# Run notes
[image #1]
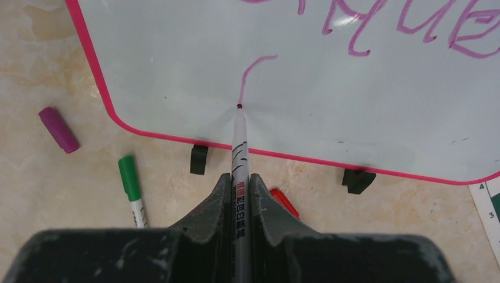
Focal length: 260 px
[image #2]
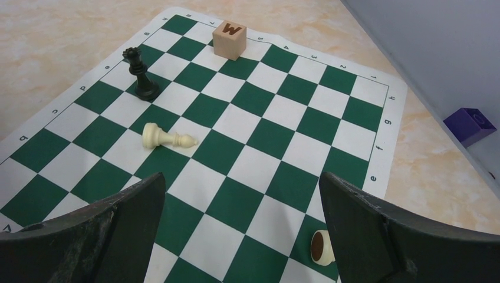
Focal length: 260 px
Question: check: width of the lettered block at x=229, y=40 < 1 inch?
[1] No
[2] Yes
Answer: 1

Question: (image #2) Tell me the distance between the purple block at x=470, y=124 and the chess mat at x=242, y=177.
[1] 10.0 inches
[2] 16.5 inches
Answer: 1

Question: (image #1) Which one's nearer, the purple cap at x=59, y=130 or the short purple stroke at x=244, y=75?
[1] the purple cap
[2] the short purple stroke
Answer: 2

